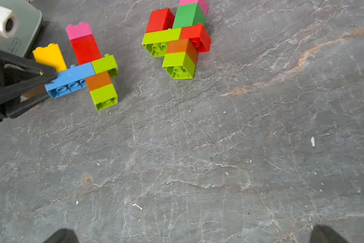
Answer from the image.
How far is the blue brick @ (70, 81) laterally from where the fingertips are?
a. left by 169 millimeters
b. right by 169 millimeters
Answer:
a
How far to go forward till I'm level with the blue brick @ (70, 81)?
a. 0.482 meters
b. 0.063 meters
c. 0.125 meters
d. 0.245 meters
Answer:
d
